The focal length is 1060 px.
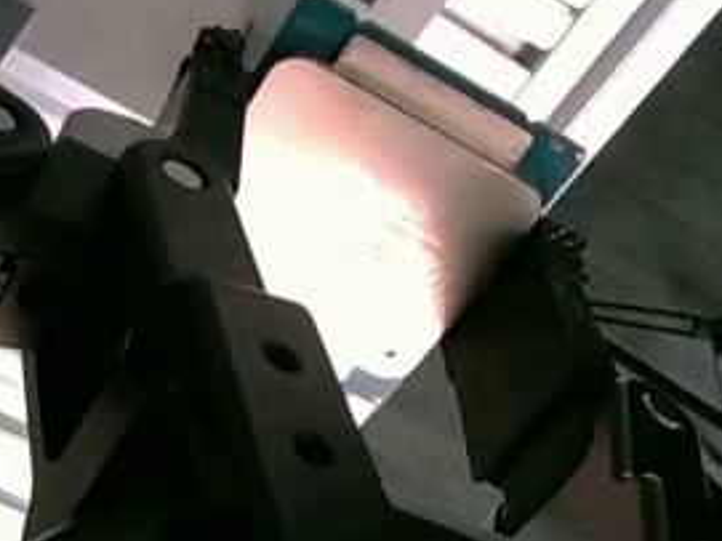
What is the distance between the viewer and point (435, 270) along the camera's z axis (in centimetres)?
14.9

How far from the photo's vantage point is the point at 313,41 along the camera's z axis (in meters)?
0.131

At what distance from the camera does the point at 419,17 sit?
1.092 ft

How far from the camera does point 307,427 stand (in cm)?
8.0

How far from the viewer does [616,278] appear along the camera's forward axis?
1420 mm

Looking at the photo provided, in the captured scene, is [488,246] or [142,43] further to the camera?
[142,43]

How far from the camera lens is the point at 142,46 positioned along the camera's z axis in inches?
13.19

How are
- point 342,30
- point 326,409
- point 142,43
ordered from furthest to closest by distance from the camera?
point 142,43
point 342,30
point 326,409

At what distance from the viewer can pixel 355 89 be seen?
0.436ft

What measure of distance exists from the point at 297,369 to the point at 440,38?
27.2 cm

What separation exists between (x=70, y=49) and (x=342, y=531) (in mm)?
292

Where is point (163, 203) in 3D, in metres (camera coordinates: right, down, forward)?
(-0.019, -0.006, 0.101)

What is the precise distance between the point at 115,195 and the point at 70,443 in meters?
0.025

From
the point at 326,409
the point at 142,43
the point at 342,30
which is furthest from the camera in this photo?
the point at 142,43

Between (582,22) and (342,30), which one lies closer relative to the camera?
(342,30)

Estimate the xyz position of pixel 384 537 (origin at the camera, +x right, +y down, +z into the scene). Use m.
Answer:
(0.002, 0.019, 0.075)

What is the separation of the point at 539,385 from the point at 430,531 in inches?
1.95

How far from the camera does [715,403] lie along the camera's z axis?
1.360m

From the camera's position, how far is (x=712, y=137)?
1.309m

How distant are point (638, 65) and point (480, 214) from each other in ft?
0.747

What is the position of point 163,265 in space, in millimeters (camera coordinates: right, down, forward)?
(-17, 0, 93)

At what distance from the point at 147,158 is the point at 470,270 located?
0.057 m
